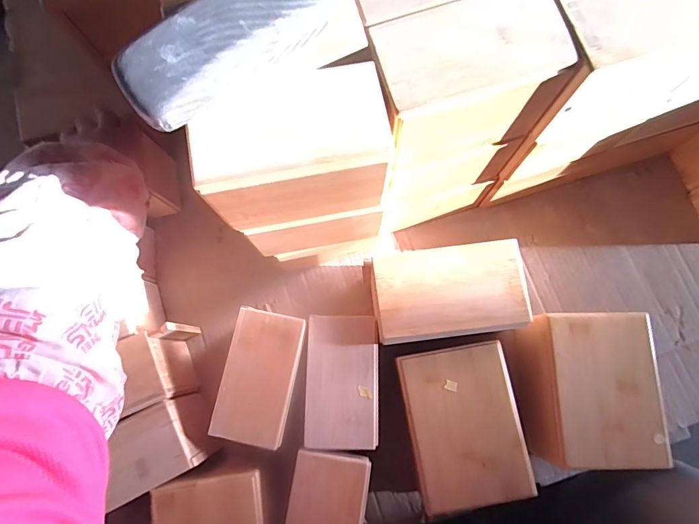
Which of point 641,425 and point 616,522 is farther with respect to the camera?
point 616,522

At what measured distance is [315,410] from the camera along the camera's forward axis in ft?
1.460

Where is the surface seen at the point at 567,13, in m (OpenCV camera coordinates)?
(0.165, -0.188, 0.312)

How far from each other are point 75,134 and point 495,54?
1.437 ft

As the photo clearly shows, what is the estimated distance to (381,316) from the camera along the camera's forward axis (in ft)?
1.482

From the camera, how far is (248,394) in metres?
0.449

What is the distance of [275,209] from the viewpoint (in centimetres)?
35.3

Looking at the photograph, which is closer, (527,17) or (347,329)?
(527,17)

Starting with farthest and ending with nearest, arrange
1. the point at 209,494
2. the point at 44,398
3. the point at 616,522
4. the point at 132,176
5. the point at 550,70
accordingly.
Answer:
1. the point at 616,522
2. the point at 209,494
3. the point at 132,176
4. the point at 550,70
5. the point at 44,398

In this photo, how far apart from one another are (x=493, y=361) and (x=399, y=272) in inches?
5.72

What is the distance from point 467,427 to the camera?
440 millimetres

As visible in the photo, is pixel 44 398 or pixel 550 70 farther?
pixel 550 70

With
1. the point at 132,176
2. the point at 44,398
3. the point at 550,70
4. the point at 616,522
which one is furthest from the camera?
the point at 616,522

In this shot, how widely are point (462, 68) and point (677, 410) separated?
532 millimetres

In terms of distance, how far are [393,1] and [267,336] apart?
0.345 meters

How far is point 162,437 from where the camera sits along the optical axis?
444mm

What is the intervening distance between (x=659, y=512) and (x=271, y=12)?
2.043 feet

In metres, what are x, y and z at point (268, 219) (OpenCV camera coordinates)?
(-0.073, -0.038, 0.370)

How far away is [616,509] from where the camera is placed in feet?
1.630

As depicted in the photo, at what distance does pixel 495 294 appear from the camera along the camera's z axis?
0.447m

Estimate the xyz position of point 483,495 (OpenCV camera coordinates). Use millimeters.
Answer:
(142, 247, 421)

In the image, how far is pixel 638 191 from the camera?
0.591 m

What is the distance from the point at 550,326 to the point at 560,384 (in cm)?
6.4
